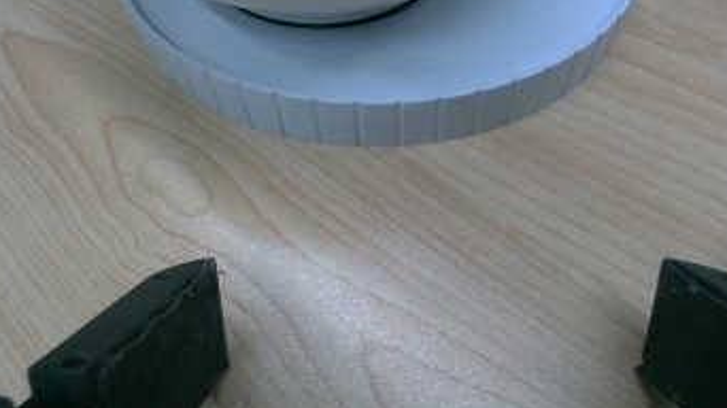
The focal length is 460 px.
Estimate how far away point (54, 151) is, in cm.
12.3
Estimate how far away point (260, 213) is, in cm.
11.4
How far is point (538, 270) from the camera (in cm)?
10.7
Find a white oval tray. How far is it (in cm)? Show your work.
Position in the image: (428, 75)
Edge pixels: (164, 70), (589, 70)
Span in pixels = 589 - 164 = 425 px
Actual span ≈ 12.0 cm
Depth = focal length · actual span / span in pixels = 460 · 12.0 / 425 = 13.0 cm
